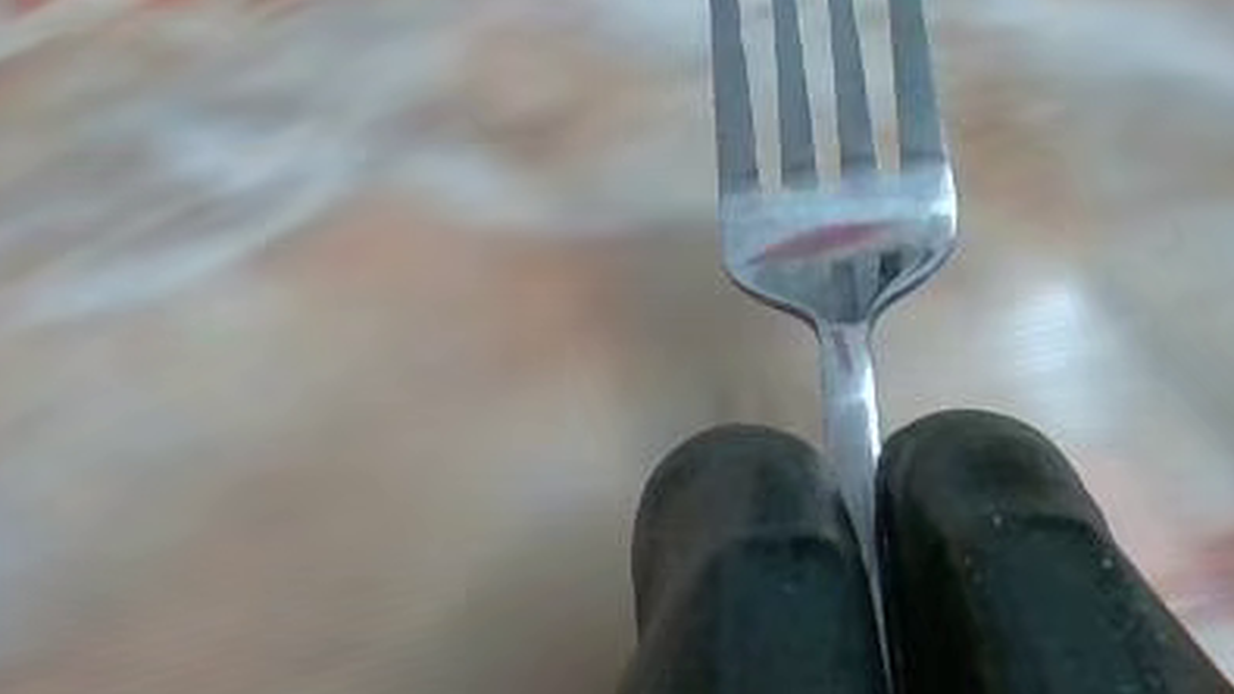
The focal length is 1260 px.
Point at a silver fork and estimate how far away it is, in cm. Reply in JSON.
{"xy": [829, 251], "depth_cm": 12.7}
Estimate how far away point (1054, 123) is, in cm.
14.4
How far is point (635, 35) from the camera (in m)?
0.157
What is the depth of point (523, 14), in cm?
16.4
